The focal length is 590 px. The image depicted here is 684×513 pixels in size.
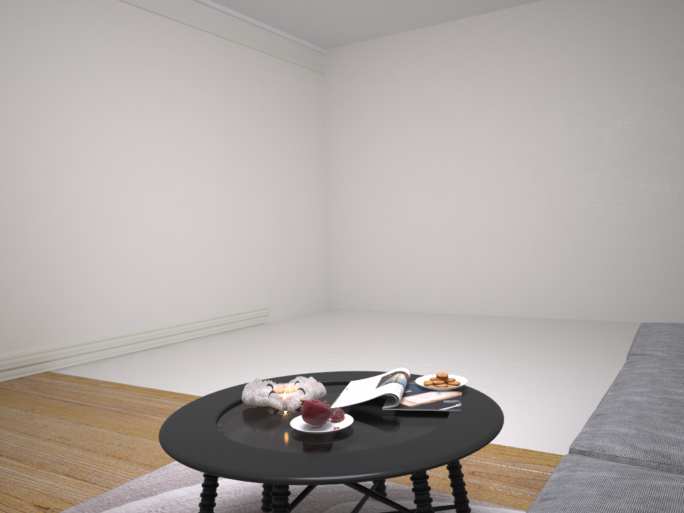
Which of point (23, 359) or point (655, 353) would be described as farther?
point (23, 359)

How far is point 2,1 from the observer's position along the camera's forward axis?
13.4 feet

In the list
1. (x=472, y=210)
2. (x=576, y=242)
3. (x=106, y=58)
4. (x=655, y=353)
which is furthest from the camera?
(x=472, y=210)

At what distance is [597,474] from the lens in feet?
3.93

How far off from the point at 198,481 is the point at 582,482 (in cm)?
159

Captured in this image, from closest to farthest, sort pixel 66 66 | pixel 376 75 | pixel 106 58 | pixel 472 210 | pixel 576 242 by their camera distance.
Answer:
pixel 66 66 < pixel 106 58 < pixel 576 242 < pixel 472 210 < pixel 376 75

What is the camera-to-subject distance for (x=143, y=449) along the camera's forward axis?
2.65 m

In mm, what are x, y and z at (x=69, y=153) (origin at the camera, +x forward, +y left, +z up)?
(4482, 2246, 782)

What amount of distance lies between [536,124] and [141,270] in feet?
13.3

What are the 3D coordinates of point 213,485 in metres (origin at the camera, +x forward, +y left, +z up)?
(1.62, 0.42, -0.62)

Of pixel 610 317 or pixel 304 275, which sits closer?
pixel 610 317

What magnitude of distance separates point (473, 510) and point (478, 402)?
1.61ft

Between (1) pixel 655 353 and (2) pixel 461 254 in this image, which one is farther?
(2) pixel 461 254

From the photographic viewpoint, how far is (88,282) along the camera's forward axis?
4613 millimetres

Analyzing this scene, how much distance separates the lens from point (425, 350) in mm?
4684

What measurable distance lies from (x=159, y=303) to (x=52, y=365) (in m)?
1.05

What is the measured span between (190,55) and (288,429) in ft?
15.8

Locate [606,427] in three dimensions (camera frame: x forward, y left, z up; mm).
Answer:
(1487, -605, -427)

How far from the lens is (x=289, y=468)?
1.27 m

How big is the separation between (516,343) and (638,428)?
3.46m

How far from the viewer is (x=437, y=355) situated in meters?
4.47

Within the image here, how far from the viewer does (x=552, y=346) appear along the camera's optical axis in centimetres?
467

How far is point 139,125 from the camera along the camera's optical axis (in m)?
5.02
